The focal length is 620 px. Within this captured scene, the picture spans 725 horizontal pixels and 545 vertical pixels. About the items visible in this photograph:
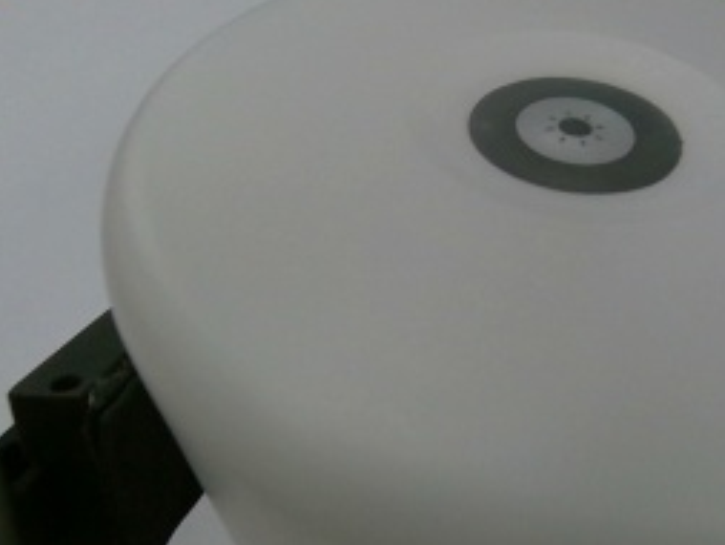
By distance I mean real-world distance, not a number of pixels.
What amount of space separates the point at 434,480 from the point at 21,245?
0.719ft

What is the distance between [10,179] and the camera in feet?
0.835

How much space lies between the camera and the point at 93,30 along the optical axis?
0.334 meters

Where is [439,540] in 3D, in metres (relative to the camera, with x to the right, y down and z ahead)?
(0.006, 0.020, 0.047)

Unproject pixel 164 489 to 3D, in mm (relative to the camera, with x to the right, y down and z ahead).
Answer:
(-25, 28, 85)

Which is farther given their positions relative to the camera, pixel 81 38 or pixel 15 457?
pixel 81 38

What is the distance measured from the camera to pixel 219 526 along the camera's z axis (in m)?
0.157

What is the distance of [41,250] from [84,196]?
0.094 feet

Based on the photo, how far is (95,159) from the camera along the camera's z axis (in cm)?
26.0

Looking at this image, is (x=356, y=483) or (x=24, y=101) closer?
(x=356, y=483)

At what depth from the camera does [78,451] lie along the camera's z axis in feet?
0.251

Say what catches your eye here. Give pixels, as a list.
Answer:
- container (588, 365)

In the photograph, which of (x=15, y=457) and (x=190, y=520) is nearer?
(x=15, y=457)

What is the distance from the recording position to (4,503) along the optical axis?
6.8 cm

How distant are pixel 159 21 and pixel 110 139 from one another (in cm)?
10.0

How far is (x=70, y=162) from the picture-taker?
259 mm

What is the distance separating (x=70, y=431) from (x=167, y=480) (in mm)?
15

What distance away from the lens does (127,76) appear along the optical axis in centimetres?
30.1
